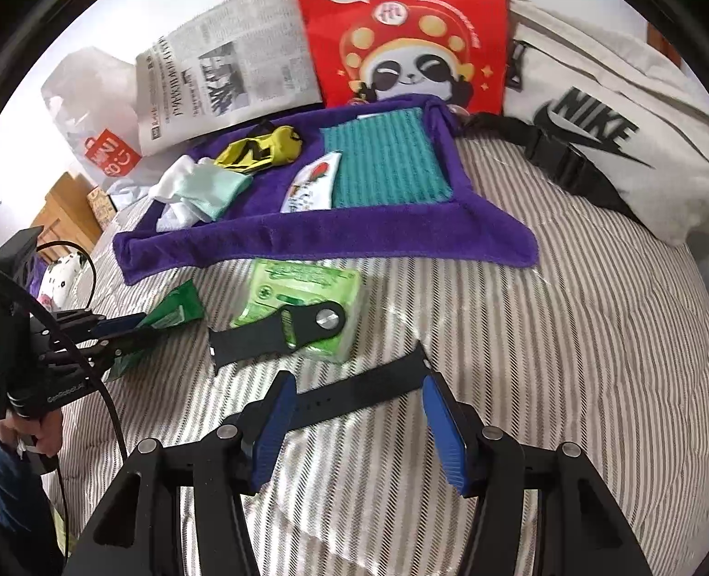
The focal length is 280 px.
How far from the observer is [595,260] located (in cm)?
16.4

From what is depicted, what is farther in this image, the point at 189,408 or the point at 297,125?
the point at 297,125

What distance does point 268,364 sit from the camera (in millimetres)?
169

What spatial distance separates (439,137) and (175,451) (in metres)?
0.285

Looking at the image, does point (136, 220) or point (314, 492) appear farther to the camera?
point (136, 220)

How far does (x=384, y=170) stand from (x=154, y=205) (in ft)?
0.889

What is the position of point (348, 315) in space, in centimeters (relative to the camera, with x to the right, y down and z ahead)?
(-0.3, 1.5, 15.4)

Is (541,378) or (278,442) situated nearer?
(278,442)

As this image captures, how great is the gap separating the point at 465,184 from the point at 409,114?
92 mm

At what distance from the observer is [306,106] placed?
31.3 cm

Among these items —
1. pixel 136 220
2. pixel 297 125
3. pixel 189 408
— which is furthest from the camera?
pixel 136 220

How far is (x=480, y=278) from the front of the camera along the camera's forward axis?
0.571 ft

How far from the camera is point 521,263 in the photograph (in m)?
0.168

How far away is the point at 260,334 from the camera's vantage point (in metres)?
0.153

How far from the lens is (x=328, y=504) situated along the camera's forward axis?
0.115 meters

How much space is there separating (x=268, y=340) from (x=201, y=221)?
0.605 ft

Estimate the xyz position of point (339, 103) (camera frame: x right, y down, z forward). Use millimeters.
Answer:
(-20, -236, 305)

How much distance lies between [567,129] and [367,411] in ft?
1.057

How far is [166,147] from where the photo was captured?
29.9 centimetres

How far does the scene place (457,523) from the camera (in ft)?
0.319

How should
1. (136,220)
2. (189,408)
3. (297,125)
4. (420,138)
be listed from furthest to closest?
(136,220)
(297,125)
(420,138)
(189,408)

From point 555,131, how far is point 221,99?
1.363ft

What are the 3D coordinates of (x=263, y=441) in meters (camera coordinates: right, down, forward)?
(-0.027, 0.044, 0.070)
